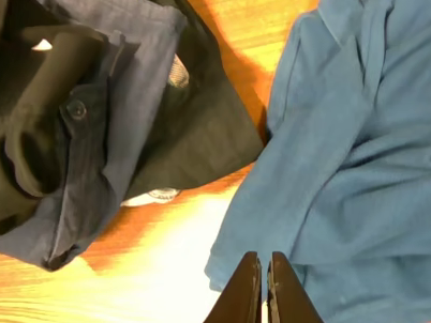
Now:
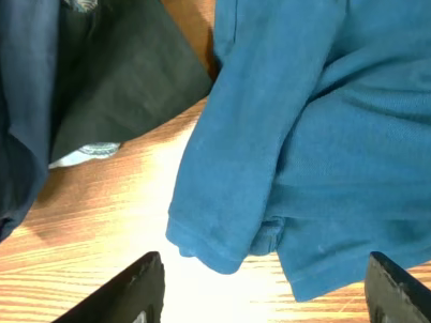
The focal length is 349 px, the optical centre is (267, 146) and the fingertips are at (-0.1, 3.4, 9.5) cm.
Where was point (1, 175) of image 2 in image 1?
[87, 206]
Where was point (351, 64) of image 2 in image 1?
[376, 146]
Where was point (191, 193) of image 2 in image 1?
[232, 234]
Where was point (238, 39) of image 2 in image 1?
[287, 117]
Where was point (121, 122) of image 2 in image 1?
[190, 173]
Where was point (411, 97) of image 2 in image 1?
[422, 173]
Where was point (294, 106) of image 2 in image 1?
[326, 172]
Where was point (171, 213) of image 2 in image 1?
[212, 251]
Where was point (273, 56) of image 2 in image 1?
[314, 133]
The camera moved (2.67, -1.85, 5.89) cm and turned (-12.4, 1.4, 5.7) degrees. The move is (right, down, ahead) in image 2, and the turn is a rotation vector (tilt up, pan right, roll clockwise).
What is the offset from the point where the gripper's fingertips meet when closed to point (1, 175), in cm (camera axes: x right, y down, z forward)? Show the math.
Same point in image 1: (87, 206)
Lens distortion: small
Corrected for the turn = (87, 206) rotated by (12.4, -1.4, -5.7) degrees = (83, 148)
Disparity in x = 83 − 1 = 82 px
Pixels from centre = 83 − 267 = -184 px
Depth = (focal length × move right − pixels from centre × move ahead) ÷ disparity = (349 × 2.67 − (-184) × 5.89) ÷ 82 = (931.83 − (-1083.76)) ÷ 82 = 2015.59 ÷ 82 = 24.6 cm
Right of the camera ≈ -19.0 cm
Down from the camera ≈ 2.1 cm
Offset = (right, down, depth) − fingertips = (-19.0, 2.1, 24.6) − (-0.1, 3.4, 9.5) = (-18.9, -1.3, 15.1) cm
Between the fingers? no
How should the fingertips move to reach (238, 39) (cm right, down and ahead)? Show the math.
Same point in image 1: (287, 117)
Lens distortion: small
Corrected for the turn = (287, 117) rotated by (12.4, -1.4, -5.7) degrees = (272, 37)
Disparity in x = 272 − 238 = 34 px
Pixels from centre = 272 − 267 = 5 px
Depth = (focal length × move right − pixels from centre × move ahead) ÷ disparity = (349 × 2.67 − 5 × 5.89) ÷ 34 = (931.83 − 29.45) ÷ 34 = 902.38 ÷ 34 = 26.5 cm
Right of the camera = (x − centre x) × depth ÷ focal length = (238 − 267) × 26.5 ÷ 349 = -2.2 cm
Down from the camera = (y − centre y) × depth ÷ focal length = (39 − 146) × 26.5 ÷ 349 = -8.1 cm
Offset = (right, down, depth) − fingertips = (-2.2, -8.1, 26.5) − (-0.1, 3.4, 9.5) = (-2.1, -11.5, 17.0) cm
Between the fingers? no
